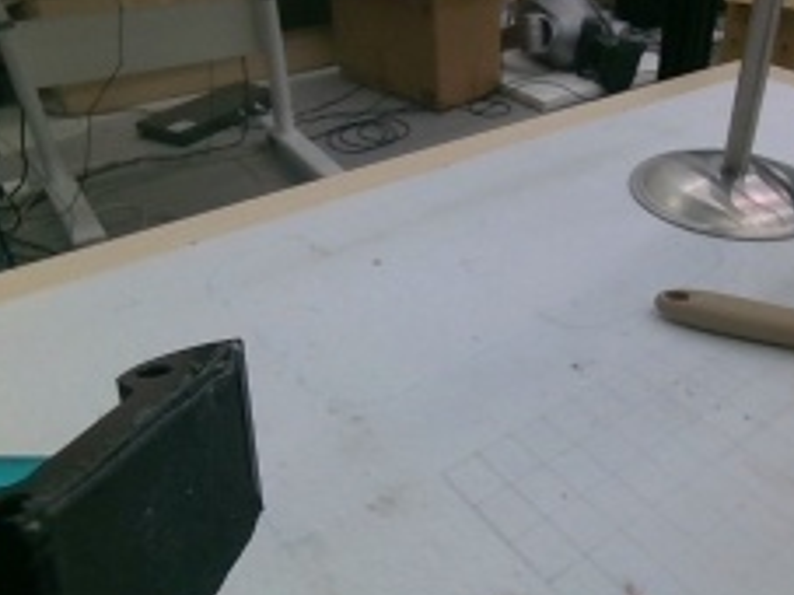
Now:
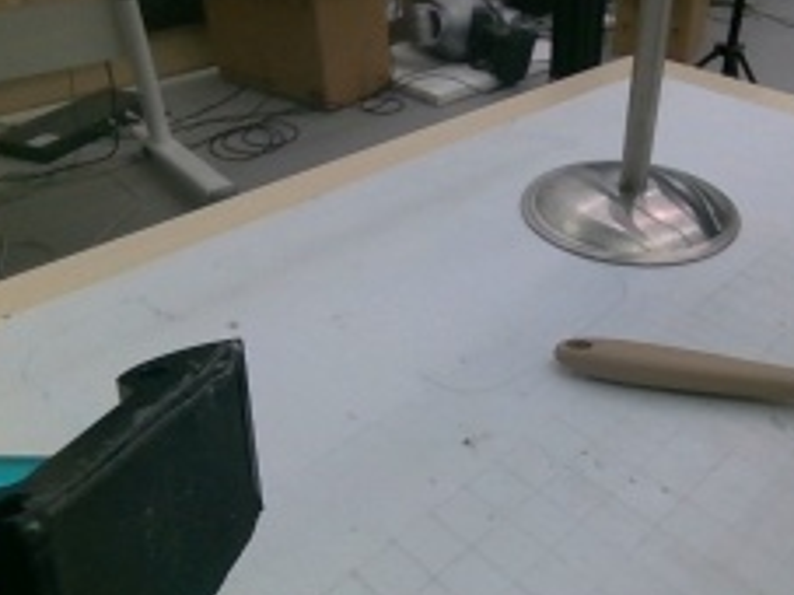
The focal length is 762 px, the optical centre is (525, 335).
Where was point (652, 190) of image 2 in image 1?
[752, 176]
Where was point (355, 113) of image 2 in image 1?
[463, 115]
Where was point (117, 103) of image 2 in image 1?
[248, 95]
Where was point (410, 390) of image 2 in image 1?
[527, 322]
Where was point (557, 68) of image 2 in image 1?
[665, 75]
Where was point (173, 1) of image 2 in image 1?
[303, 4]
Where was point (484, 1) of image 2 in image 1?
[595, 12]
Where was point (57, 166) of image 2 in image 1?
[192, 150]
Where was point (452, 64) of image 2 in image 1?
[560, 72]
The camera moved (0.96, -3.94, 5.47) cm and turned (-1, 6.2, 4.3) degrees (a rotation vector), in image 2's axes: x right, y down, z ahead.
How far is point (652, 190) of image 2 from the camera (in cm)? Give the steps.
In image 1: (752, 176)
Lens distortion: small
Without the rotation = (752, 176) rotated by (1, -6.2, -4.3) degrees = (653, 153)
Disparity in y = 153 − 190 = -37 px
Pixels from centre = 153 − 335 = -182 px
Depth = (focal length × move down − pixels from centre × move ahead) ÷ disparity = (762 × (-3.94) − (-182) × 5.47) ÷ (-37) = (-3002.28 − (-995.54)) ÷ (-37) = -2006.74 ÷ (-37) = 54.2 cm
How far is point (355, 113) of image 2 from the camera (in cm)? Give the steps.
In image 1: (463, 115)
Lens distortion: small
Without the rotation = (463, 115) rotated by (1, -6.2, -4.3) degrees = (361, 105)
Disparity in y = 105 − 113 = -8 px, too small to triangulate
Depth ≈ 224.2 cm
